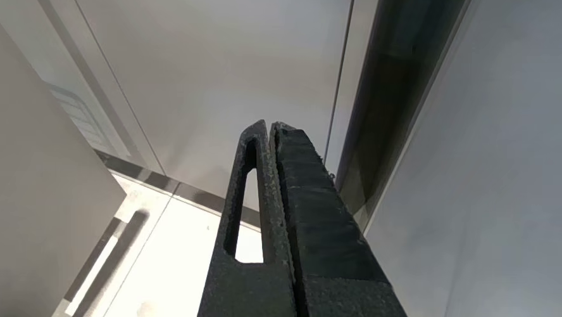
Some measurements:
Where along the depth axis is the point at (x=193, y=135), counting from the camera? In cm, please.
Depth: 60.1 cm.
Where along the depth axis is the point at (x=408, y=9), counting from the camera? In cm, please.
Depth: 32.0 cm.
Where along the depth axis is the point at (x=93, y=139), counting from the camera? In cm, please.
Depth: 77.6 cm.
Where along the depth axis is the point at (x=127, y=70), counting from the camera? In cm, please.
Depth: 51.2 cm.
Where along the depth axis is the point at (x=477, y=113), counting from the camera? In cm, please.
Depth: 25.5 cm.
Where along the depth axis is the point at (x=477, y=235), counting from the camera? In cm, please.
Depth: 35.4 cm.
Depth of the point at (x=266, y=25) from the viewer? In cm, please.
36.3 cm or so.
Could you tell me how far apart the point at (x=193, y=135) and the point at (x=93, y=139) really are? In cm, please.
The distance is about 30.2 cm.
